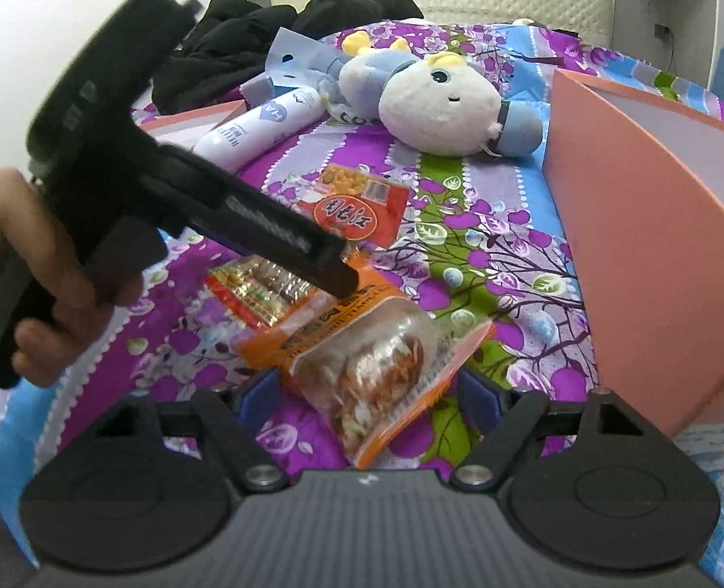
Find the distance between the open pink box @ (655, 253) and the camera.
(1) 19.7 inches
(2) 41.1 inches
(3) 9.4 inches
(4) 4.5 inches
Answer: 4
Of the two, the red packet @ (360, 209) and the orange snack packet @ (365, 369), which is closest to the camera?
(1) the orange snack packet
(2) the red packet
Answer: 1
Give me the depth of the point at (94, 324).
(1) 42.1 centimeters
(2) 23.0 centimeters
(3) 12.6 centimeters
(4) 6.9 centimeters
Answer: 3
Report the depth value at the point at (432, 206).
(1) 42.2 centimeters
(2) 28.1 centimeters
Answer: 2
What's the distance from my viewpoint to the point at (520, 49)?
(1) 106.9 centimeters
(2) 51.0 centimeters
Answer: 2
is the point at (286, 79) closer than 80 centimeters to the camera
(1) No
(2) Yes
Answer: 2
